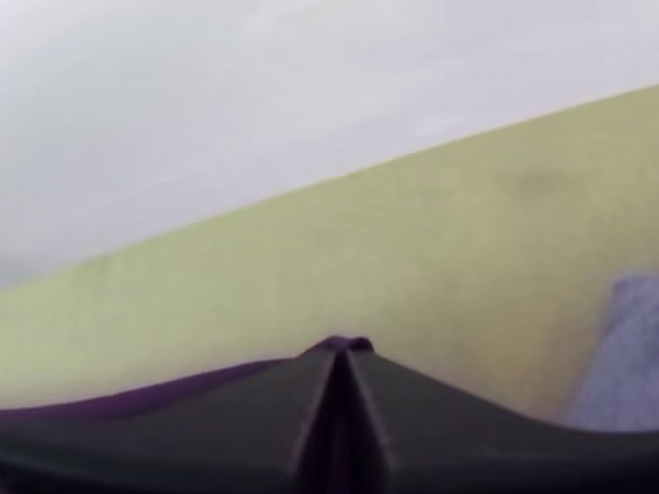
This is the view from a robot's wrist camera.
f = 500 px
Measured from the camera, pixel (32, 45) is 31.9 centimetres away.
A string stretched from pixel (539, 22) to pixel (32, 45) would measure 38.7 centimetres.
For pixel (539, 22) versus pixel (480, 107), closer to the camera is pixel (539, 22).
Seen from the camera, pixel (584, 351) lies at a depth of 17.0 centimetres.
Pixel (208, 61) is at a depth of 34.5 centimetres.
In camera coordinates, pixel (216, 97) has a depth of 37.4 centimetres.
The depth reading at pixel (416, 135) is 40.3 centimetres.
